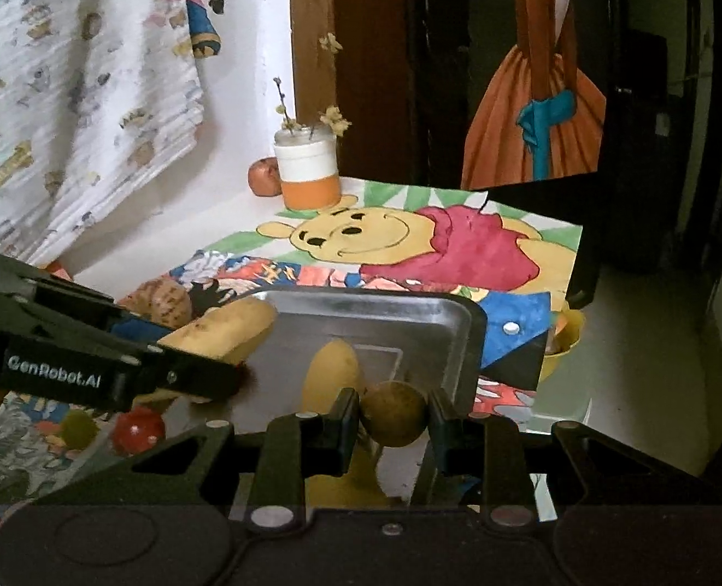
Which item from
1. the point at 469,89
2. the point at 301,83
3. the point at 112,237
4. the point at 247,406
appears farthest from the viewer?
the point at 469,89

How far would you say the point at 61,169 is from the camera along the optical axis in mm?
364

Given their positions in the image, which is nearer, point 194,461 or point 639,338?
point 194,461

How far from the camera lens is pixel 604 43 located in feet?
2.862

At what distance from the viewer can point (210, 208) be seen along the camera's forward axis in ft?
1.926

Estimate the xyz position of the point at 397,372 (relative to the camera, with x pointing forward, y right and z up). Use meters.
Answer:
(0.246, 0.022, -0.048)

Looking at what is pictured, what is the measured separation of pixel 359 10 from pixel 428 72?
212mm

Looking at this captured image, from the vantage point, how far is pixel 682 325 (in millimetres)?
1247

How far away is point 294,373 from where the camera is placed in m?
0.258

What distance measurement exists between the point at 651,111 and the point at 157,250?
1.780 meters

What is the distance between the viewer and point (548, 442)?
84 mm

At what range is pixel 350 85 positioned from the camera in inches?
22.77

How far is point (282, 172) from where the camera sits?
0.520 meters

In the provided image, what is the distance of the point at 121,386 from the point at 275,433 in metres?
0.071

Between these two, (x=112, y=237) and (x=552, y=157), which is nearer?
(x=112, y=237)

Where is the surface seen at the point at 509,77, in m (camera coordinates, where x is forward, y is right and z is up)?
(0.780, 0.324, 0.487)

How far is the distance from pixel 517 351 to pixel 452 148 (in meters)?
0.660

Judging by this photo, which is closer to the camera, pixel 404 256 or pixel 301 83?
pixel 404 256

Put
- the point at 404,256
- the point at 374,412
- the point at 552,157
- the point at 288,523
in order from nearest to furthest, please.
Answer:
the point at 288,523 < the point at 374,412 < the point at 404,256 < the point at 552,157

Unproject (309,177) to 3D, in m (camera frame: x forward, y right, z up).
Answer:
(0.509, -0.067, 0.148)

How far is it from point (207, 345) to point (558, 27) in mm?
1074

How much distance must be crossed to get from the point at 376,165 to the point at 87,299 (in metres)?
0.598

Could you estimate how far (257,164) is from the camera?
59.8 cm
